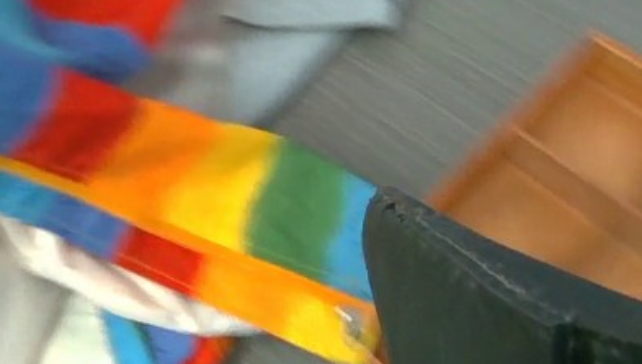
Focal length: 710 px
The depth of the point at column 337, row 263 is 444 mm.
The depth of the point at column 407, row 328 is 131 mm.
The depth of the point at column 10, row 335 is 434 mm.
The depth of the point at column 89, row 193 is 380 mm.
